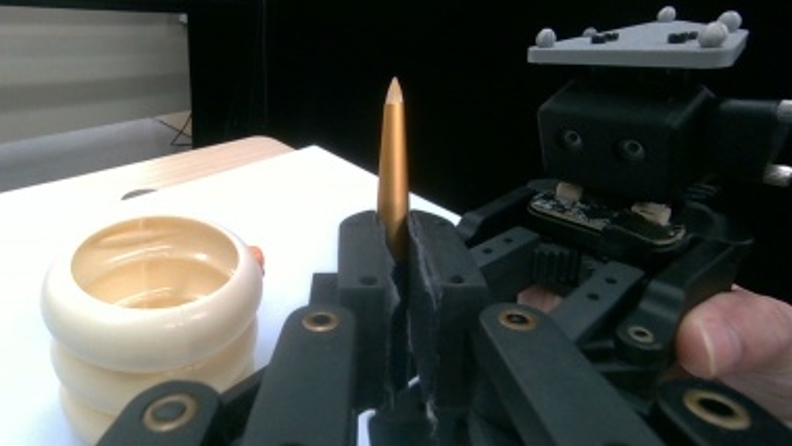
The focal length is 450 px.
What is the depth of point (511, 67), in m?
0.95
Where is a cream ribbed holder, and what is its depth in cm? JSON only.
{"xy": [155, 282], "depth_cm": 27.5}
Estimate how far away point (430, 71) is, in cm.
108.0
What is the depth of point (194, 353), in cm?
20.4
